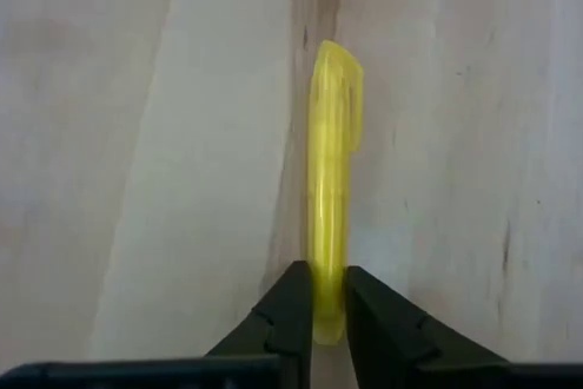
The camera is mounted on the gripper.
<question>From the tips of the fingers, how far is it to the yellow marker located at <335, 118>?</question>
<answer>0.049 metres</answer>
